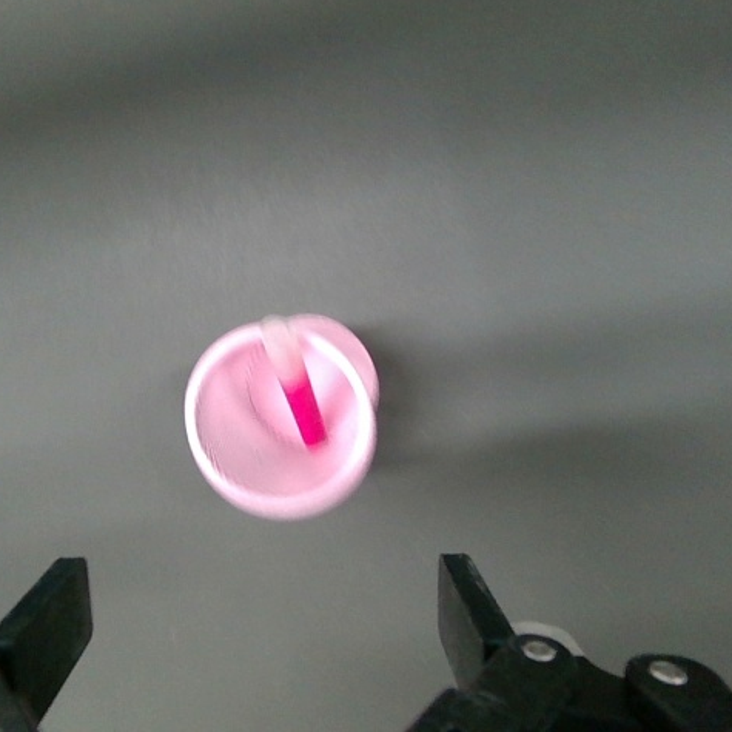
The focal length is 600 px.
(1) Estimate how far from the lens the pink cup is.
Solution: It's 333 mm away.
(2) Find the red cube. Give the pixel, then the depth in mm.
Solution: I don't see any red cube in this image.
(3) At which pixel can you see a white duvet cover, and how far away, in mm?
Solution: I can't answer that: there isn't a white duvet cover in the photo.
